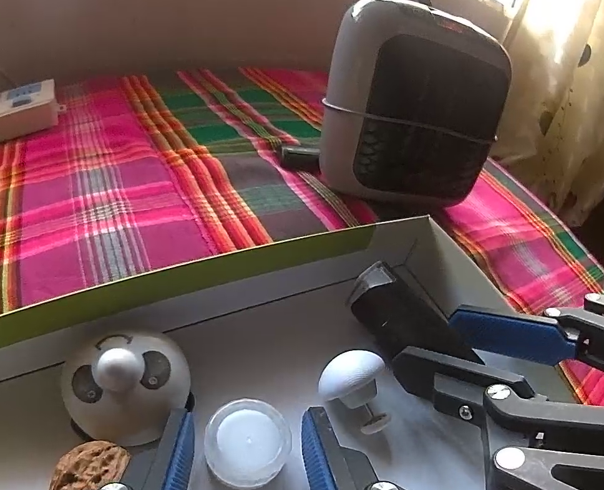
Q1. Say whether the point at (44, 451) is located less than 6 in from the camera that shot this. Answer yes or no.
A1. yes

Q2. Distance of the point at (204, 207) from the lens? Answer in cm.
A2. Its depth is about 21.3 cm.

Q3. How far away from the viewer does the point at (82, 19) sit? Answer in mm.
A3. I'd estimate 329 mm.

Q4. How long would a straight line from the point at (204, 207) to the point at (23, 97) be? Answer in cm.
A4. Around 21.5 cm.

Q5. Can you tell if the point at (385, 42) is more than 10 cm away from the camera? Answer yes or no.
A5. yes

